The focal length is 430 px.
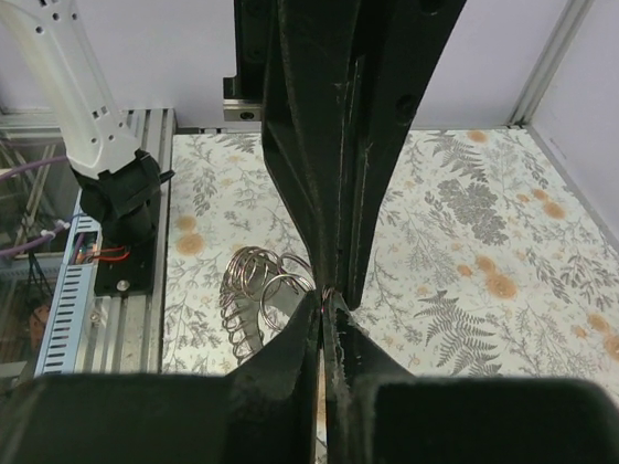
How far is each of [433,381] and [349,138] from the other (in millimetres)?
113

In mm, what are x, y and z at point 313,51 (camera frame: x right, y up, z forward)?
(1, 47, 115)

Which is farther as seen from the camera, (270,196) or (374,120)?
(270,196)

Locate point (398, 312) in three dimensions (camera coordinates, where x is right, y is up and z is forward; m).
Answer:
(0.120, -0.107, 0.570)

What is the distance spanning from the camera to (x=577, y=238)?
69.3cm

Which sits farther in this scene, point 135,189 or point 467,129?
point 467,129

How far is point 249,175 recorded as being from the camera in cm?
72.1

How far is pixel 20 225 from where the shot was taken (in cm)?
61.6

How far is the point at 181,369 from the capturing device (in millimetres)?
496

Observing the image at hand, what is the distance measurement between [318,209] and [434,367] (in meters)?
0.440

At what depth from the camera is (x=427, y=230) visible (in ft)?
2.210

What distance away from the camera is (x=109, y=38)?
712 mm

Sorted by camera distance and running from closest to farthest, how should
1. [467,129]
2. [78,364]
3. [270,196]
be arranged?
1. [78,364]
2. [270,196]
3. [467,129]

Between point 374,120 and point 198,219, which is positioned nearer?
point 374,120

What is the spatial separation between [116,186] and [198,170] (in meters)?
0.225

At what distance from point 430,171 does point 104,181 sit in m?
0.528

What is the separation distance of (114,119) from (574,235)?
0.696 meters

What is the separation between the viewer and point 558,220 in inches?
28.14

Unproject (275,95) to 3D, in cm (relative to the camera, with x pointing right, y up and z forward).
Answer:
(-1.2, 4.8, 15.5)

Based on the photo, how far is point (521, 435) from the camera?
3.0cm

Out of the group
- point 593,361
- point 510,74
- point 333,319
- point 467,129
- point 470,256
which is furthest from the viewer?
point 467,129

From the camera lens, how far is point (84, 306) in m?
0.538
